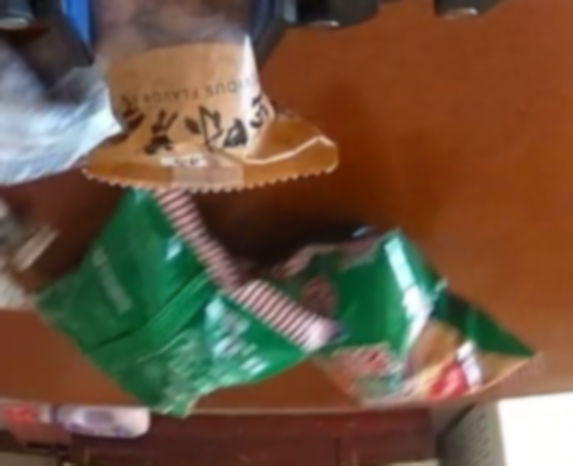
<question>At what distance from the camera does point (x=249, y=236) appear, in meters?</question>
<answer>The depth is 0.301 m.</answer>
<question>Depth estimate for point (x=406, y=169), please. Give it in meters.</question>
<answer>About 0.267 m.</answer>
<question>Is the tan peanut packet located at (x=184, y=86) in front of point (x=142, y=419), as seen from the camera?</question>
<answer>Yep</answer>
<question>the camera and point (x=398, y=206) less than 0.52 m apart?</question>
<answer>Yep</answer>
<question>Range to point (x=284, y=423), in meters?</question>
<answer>About 1.891 m from the camera.</answer>
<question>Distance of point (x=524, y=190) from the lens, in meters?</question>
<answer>Roughly 0.286 m from the viewpoint.</answer>
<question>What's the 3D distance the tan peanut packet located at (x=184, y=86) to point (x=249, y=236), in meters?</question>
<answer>Around 0.179 m, point to point.</answer>
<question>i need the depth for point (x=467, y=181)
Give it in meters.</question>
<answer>Depth: 0.277 m.</answer>
